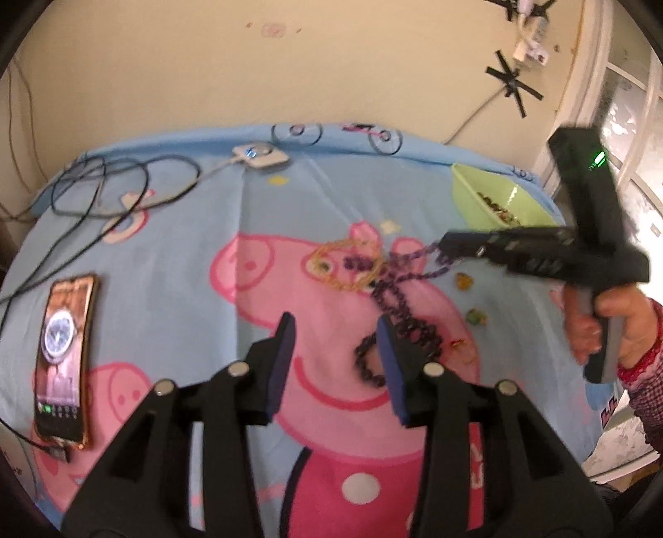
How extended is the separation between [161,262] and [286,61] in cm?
34.2

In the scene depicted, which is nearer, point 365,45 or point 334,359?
point 334,359

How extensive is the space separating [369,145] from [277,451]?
43.7 centimetres

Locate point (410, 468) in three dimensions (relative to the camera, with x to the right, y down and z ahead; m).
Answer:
(0.050, 0.137, 0.124)

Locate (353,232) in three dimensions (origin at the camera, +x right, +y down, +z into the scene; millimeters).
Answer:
(19, -32, 271)

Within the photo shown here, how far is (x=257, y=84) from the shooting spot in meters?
0.320

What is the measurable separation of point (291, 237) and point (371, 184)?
16.0 centimetres

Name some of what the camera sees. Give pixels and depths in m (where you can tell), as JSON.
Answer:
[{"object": "purple bead necklace", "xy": [399, 298]}, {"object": "pig-print bedsheet", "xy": [289, 207], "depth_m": 0.284}]

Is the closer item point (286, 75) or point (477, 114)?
point (286, 75)

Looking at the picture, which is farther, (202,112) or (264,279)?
(202,112)

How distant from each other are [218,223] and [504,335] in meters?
0.315

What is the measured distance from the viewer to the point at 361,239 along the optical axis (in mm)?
265

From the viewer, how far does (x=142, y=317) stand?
162 millimetres

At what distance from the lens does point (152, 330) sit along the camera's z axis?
15.7 cm

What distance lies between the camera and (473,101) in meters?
0.402

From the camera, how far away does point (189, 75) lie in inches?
10.65

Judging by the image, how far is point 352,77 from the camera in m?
0.346

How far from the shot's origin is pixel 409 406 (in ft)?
0.217
